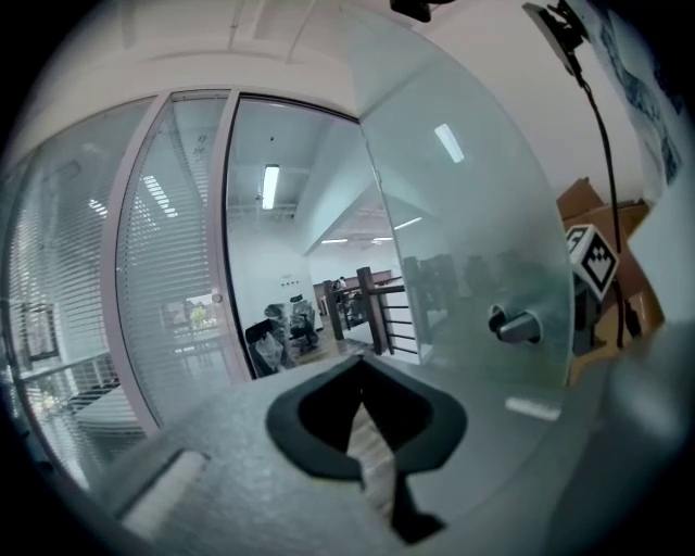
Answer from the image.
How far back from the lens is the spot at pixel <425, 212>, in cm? ~74.9 cm
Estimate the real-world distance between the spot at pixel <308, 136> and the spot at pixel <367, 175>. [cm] ~147.3 cm
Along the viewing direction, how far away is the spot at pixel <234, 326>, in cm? ~43.1 cm
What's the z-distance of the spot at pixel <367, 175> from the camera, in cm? ~158.9 cm
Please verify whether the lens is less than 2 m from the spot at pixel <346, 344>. no
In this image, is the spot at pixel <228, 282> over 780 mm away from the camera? no
